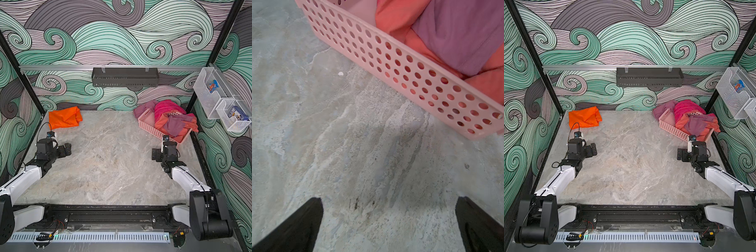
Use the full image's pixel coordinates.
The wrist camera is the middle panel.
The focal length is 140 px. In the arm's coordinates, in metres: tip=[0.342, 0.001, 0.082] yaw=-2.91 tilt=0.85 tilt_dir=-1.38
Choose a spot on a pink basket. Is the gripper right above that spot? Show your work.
Pink basket: pixel (421, 87)
Spot straight below the gripper: (384, 196)
Error right in the image ≈ 0.046 m
Error up in the image ≈ 0.120 m
Image right, in the arm's axes = (cos(yaw), sin(yaw)) = (cos(-2.91), sin(-2.91)) = (-0.973, -0.230)
Image up, in the arm's axes = (-sin(yaw), cos(yaw)) = (0.230, -0.973)
Move = error right * image right + error up * image up = 0.046 * (-0.973, -0.230) + 0.120 * (0.230, -0.973) = (-0.017, -0.127) m
New position = tip + move = (0.342, 0.001) + (-0.017, -0.127) = (0.325, -0.126) m
Distance to move = sqrt((-0.017)^2 + (-0.127)^2) = 0.128 m
Lined up (within 0.02 m)? 0.128 >= 0.02, so no
